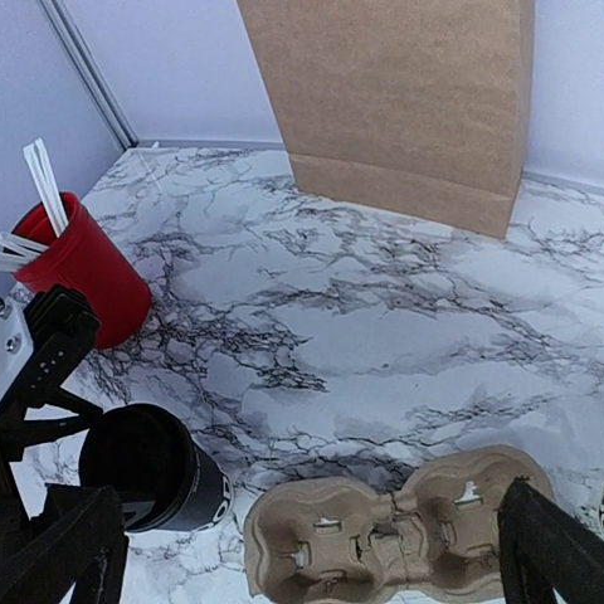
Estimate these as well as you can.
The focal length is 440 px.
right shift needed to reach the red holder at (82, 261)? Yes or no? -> no
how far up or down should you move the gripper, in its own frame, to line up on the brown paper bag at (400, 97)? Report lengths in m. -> Move 0.094 m up.
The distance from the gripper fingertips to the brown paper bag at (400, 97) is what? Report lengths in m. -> 0.351 m, roughly.
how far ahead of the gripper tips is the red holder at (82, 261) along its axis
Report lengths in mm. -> Around 301 mm to go.
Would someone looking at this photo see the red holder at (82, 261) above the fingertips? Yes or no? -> Yes.
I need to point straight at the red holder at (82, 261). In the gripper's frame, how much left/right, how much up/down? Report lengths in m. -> Go 0.219 m left and 0.048 m down.
